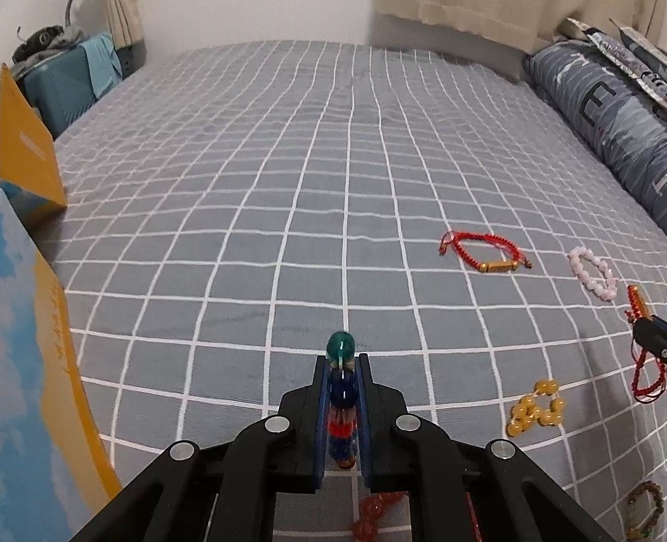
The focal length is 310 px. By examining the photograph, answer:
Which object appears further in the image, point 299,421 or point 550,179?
point 550,179

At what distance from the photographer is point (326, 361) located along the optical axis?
0.114m

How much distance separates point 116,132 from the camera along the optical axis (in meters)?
0.475

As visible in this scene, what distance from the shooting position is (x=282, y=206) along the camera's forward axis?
11.39 inches

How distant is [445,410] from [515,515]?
5.19 inches

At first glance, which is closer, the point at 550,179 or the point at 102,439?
the point at 102,439

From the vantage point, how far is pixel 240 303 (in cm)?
20.7

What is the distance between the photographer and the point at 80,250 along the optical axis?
0.238 meters

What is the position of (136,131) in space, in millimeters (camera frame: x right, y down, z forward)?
(-387, -282, 467)

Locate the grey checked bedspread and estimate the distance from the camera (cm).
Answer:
(293,215), 28.1 cm

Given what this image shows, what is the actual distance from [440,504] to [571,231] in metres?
0.406

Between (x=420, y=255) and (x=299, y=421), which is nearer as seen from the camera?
(x=299, y=421)

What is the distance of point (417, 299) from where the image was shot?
0.720 ft

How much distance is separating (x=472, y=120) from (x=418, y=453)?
69.3cm

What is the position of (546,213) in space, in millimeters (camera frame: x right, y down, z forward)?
(281, -82, 331)

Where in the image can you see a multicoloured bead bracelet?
(341, 390)

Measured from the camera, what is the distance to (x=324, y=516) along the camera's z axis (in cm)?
12.2

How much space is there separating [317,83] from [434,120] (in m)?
0.305

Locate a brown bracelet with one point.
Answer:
[643,510]

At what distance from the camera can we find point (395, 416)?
0.267ft
